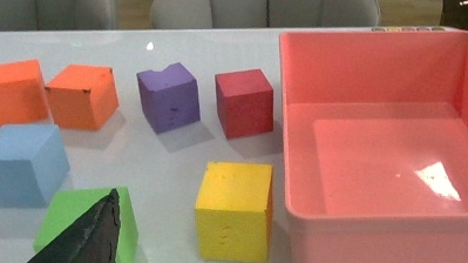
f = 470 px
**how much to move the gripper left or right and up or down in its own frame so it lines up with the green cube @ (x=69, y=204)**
Left by 16.2 cm, down by 19.9 cm.

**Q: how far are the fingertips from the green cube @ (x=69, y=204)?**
Roughly 33.2 cm.

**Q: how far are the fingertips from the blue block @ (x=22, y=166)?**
Roughly 41.6 cm.

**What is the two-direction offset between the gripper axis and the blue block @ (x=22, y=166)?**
Left by 23.2 cm, down by 21.1 cm.

